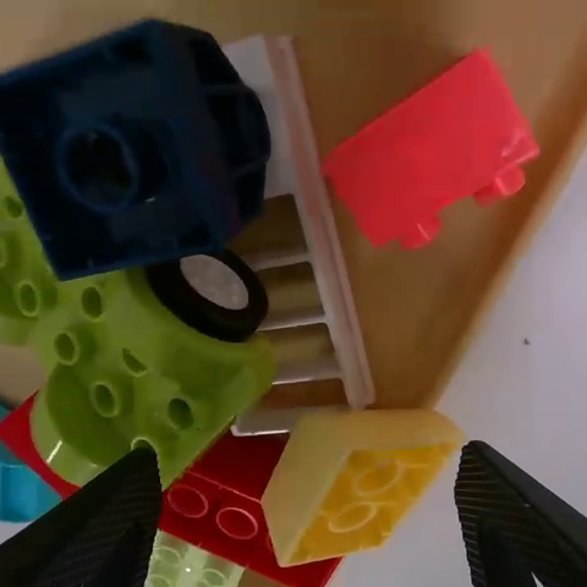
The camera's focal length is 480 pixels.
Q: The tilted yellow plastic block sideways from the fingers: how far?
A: 1.1 centimeters right.
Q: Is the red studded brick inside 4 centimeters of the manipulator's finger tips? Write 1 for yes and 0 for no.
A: 0
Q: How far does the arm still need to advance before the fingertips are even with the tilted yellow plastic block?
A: 0.8 centimeters.
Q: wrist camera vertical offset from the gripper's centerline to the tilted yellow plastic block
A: 1.4 centimeters down.
